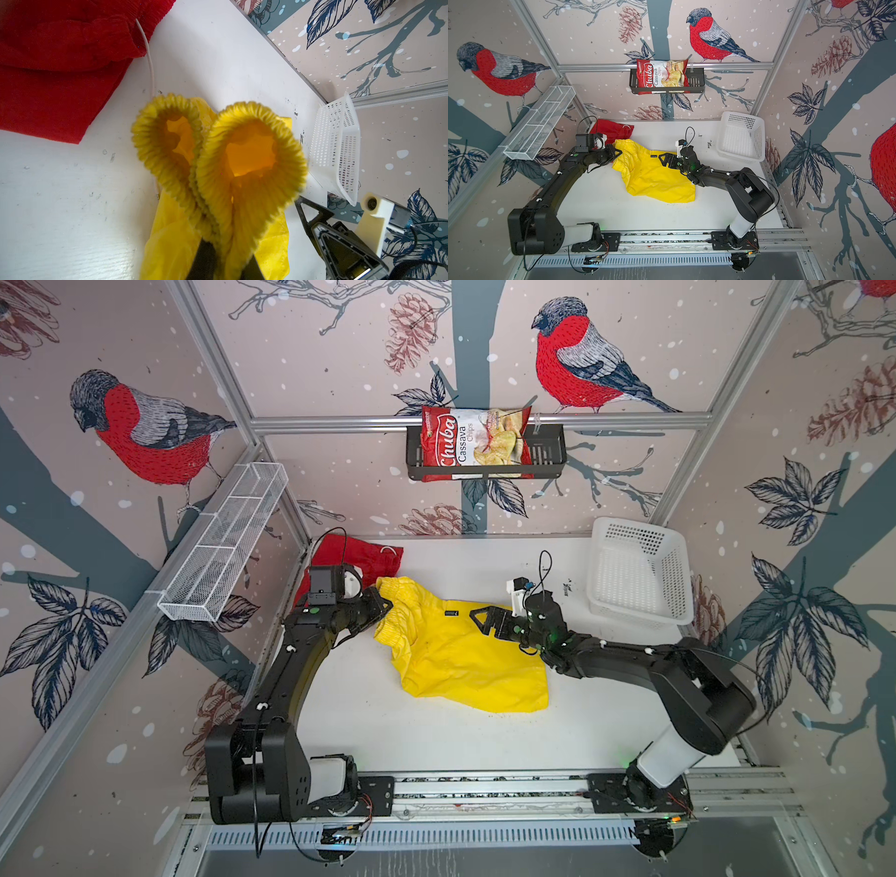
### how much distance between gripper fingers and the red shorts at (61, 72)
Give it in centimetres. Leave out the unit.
20.7

